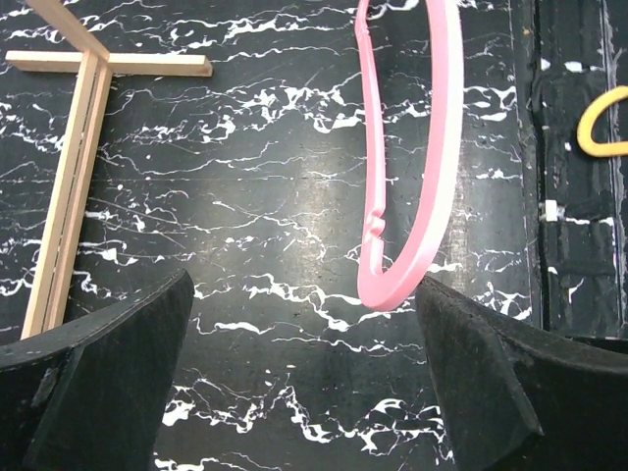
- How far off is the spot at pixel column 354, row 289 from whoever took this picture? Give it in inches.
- 15.4 in
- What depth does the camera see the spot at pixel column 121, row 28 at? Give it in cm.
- 49.4 cm
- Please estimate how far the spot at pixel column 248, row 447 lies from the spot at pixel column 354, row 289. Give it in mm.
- 189 mm
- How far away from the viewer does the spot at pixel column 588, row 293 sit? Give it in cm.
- 36.3 cm
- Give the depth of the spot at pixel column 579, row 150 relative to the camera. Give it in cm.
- 38.7 cm
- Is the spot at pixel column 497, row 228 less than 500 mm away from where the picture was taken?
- Yes
